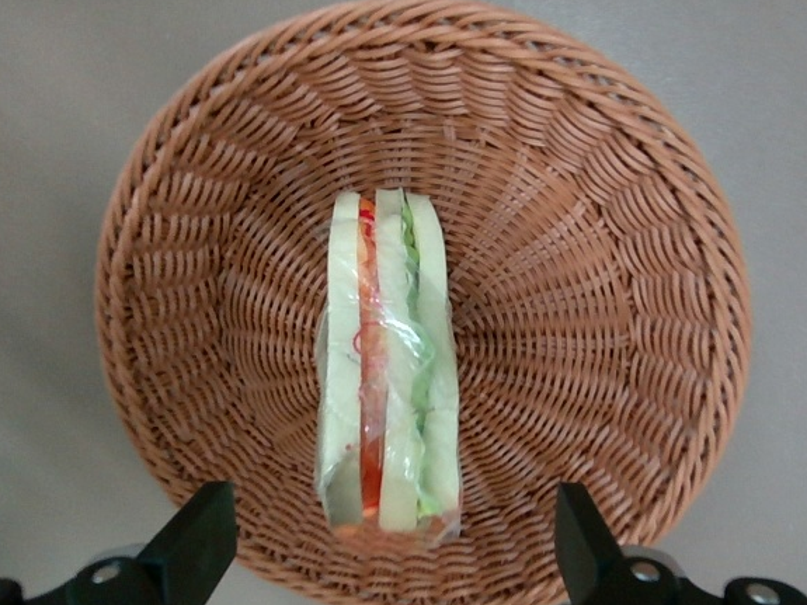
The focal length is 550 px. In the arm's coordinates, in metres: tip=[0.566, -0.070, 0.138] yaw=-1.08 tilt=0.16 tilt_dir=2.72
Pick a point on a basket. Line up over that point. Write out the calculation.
Basket: at (597, 273)
Spot straight below the gripper: (412, 450)
Offset right in the picture ≈ 0.074 m
Offset up in the picture ≈ 0.042 m
Picture right, in the arm's axes = (cos(yaw), sin(yaw)) = (cos(-1.08), sin(-1.08)) = (0.471, -0.882)
Picture up, in the arm's axes = (-sin(yaw), cos(yaw)) = (0.882, 0.471)
Move = offset right × picture right + offset up × picture up = 0.074 × (0.471, -0.882) + 0.042 × (0.882, 0.471) = (0.072, -0.045) m
New position = tip + move = (0.566, -0.070) + (0.072, -0.045) = (0.638, -0.115) m
Distance to move = √(0.072² + (-0.045)²) = 0.085 m
Lined up to begin with (within 0.02 m)? 0.085 ≥ 0.02, so no
